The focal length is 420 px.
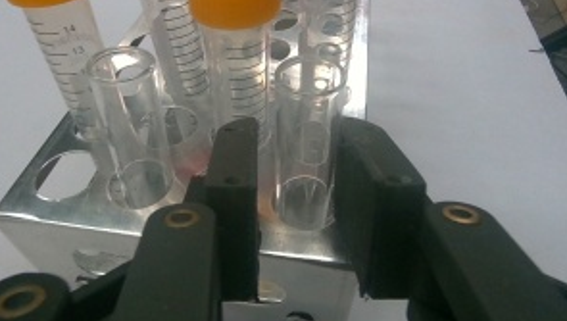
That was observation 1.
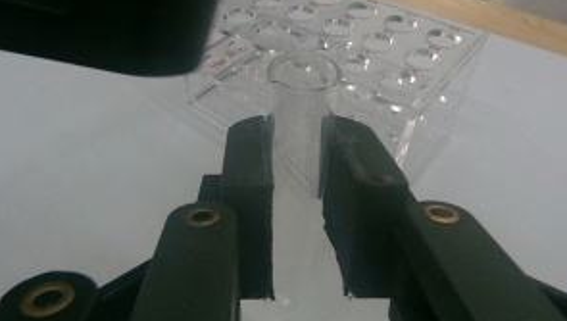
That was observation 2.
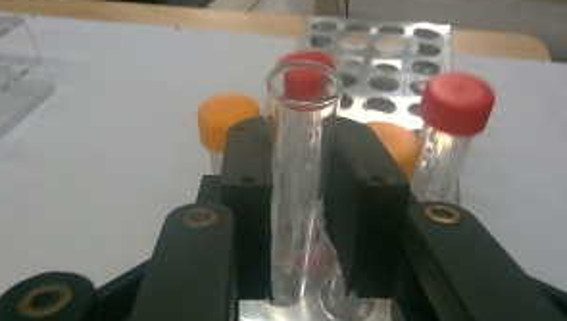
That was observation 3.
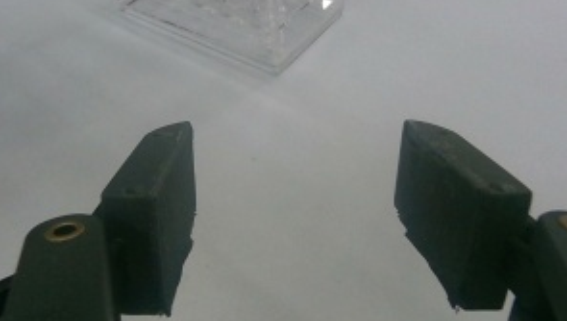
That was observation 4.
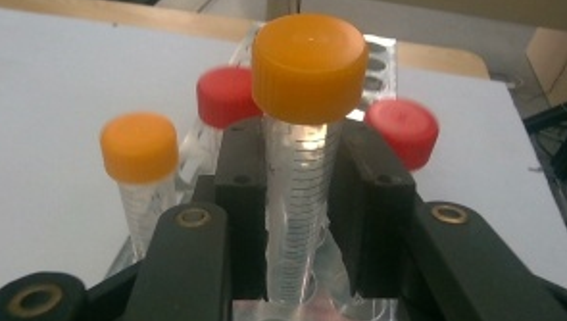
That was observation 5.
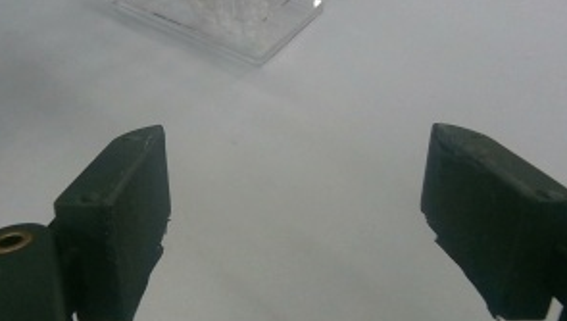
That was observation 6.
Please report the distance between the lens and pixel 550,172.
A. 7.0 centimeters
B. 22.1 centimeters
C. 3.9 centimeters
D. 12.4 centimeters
B
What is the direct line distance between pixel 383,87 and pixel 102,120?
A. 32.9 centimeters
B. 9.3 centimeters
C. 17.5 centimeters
C
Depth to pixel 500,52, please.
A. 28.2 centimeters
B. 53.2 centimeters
A
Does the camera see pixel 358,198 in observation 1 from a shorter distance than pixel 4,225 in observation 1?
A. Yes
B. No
A
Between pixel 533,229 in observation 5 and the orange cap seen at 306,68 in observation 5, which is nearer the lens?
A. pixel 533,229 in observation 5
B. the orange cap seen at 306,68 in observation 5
B
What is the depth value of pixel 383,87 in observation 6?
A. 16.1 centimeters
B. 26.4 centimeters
B
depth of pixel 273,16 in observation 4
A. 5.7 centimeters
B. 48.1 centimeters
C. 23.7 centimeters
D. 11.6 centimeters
C
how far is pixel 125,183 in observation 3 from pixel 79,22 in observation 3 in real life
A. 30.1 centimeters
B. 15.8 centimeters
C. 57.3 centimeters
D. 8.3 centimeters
A
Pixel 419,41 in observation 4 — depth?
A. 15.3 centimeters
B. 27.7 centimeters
B
